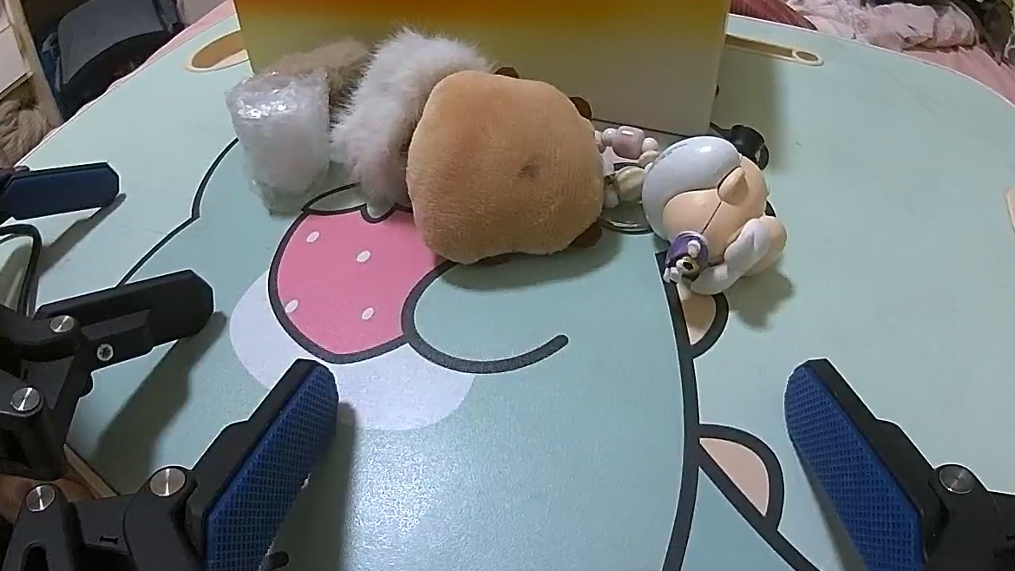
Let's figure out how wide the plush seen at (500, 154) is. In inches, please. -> Probably around 1.9 inches.
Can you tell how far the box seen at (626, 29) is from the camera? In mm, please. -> Maybe 172 millimetres.
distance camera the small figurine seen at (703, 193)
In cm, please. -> The depth is 12.5 centimetres.
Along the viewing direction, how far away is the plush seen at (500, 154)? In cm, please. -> 12.7 centimetres.
